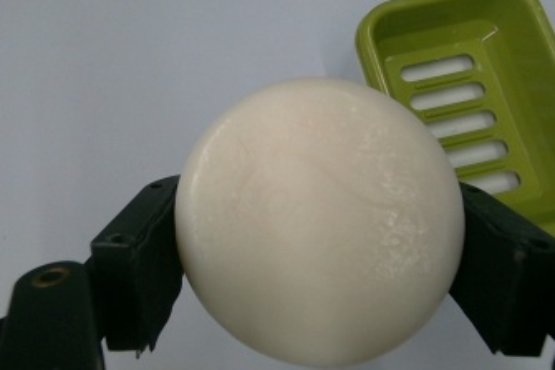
Ignore everything else; how wide is the round white soap bar at pixel (320, 208)?
1) 59 millimeters 2) 87 millimeters 3) 130 millimeters 4) 194 millimeters
1
Tell me the distance from the camera to the round white soap bar at pixel (320, 208).
1) 155 millimeters 2) 71 millimeters 3) 338 millimeters 4) 33 millimeters
2
